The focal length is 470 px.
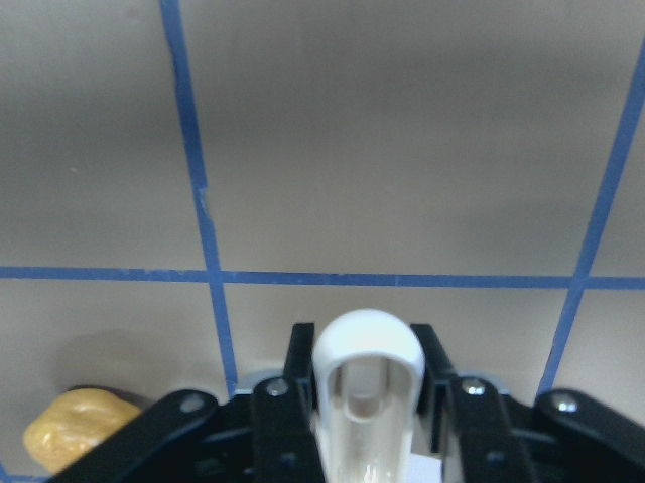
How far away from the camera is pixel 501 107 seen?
0.824ft

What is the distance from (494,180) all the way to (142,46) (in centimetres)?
20.8

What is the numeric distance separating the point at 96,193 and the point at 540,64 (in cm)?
26.5

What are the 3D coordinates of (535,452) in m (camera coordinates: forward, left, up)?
(0.104, -0.047, -0.048)

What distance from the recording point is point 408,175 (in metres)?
0.273

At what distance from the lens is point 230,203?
0.286m

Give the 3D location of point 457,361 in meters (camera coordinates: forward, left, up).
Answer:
(0.334, -0.093, -0.087)

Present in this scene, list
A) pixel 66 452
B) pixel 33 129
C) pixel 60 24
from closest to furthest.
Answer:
pixel 60 24 < pixel 33 129 < pixel 66 452

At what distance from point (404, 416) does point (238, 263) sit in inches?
7.50

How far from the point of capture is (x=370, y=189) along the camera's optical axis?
27.8 centimetres

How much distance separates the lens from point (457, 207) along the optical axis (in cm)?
28.1

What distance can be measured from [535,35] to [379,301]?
7.07 inches

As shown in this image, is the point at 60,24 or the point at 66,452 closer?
the point at 60,24

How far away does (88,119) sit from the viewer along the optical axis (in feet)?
0.873

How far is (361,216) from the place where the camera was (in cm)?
28.7

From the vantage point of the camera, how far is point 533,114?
252 millimetres

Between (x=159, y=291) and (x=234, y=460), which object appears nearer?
(x=234, y=460)

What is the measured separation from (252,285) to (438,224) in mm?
128

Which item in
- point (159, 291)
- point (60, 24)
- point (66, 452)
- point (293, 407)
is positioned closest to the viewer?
point (293, 407)

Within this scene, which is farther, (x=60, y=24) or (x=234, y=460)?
(x=60, y=24)

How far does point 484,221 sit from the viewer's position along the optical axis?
0.284 metres

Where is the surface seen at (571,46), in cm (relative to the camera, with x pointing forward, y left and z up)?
(23.5, -12.4, 9.8)
